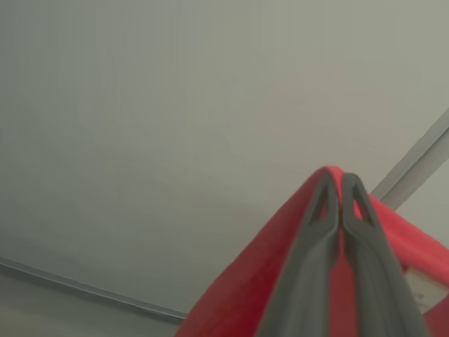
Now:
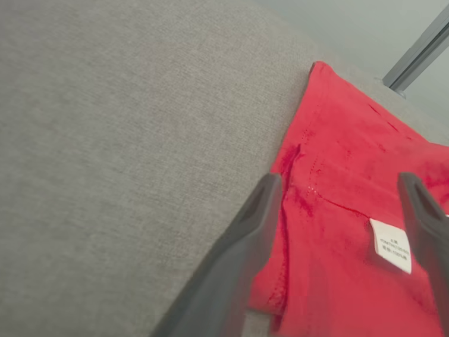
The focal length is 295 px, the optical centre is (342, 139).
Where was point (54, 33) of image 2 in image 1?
out of view
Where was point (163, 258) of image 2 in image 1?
out of view
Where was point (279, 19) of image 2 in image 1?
out of view
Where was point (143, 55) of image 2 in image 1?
out of view
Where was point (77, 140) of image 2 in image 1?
out of view
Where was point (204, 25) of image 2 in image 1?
out of view
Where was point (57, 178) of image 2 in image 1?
out of view
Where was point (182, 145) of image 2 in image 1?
out of view
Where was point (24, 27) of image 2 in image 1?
out of view
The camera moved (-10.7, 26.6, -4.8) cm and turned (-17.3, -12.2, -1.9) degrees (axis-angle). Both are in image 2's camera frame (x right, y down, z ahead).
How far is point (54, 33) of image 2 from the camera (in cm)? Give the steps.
In image 1: out of view, so can't triangulate
Depth ~ 15.5 cm
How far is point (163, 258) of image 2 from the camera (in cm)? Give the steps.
In image 1: out of view, so can't triangulate
Depth ~ 12.2 cm
